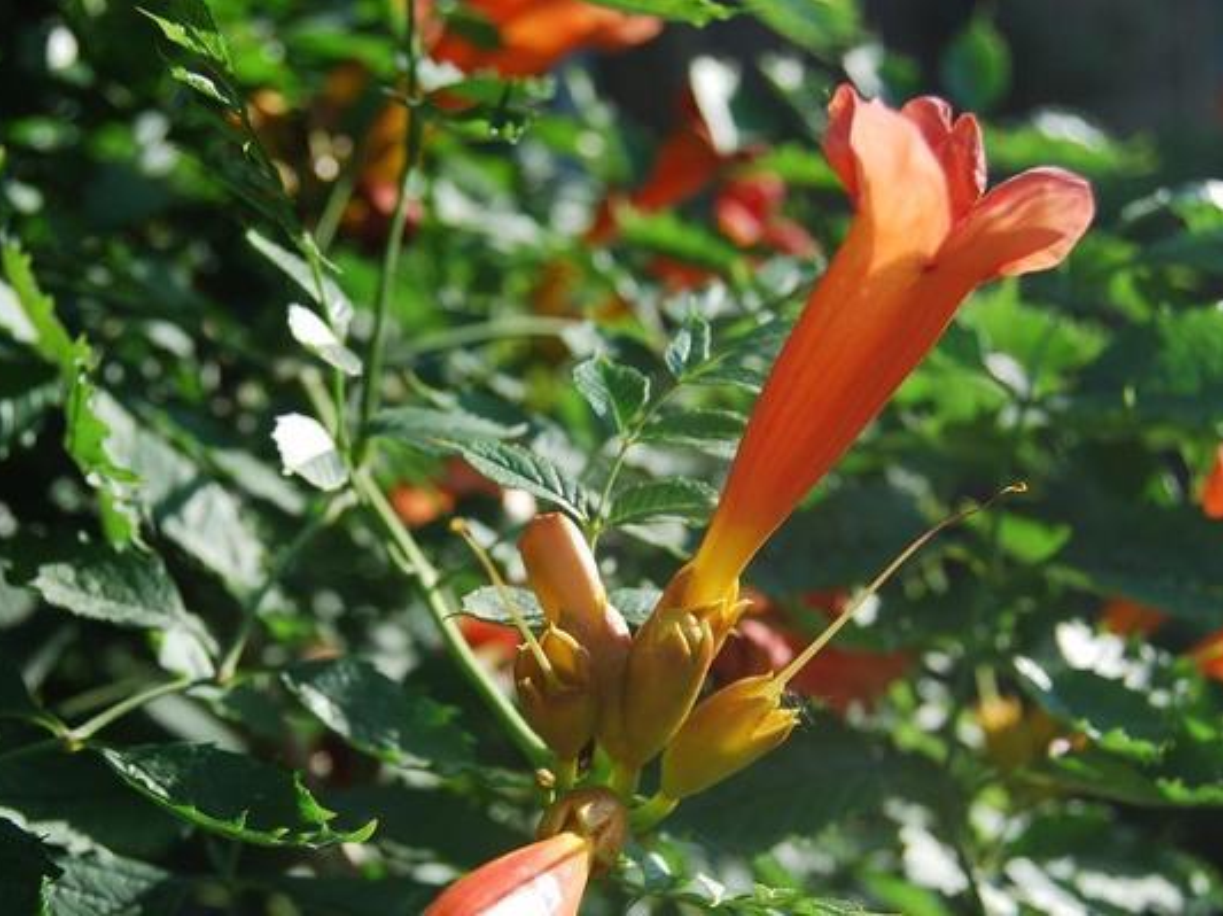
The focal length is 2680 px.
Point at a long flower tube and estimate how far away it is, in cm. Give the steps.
Position in the image: (879, 306)
Opposite edges: (682, 604), (980, 132)
Span in the image = sqrt((980 - 682)^2 + (604 - 132)^2) = 558 px
Physical span ≈ 6.8 cm
Depth = focal length * physical span / span in the image = 2680 * 6.8 / 558 = 32.7 cm
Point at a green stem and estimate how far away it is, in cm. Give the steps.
Position in the image: (448, 623)
Opposite edges: (356, 471), (540, 767)
Span in the image = sqrt((540 - 356)^2 + (767 - 471)^2) = 349 px
Physical span ≈ 4.7 cm
Depth = focal length * physical span / span in the image = 2680 * 4.7 / 349 = 36.1 cm
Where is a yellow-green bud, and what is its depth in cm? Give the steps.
Position in the image: (577, 595)
Opposite edges: (538, 515), (618, 689)
Span in the image = sqrt((618 - 538)^2 + (689 - 515)^2) = 192 px
Physical span ≈ 2.4 cm
Depth = focal length * physical span / span in the image = 2680 * 2.4 / 192 = 33.5 cm
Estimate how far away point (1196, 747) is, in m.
0.374
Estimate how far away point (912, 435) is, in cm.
45.7
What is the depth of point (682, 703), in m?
0.329
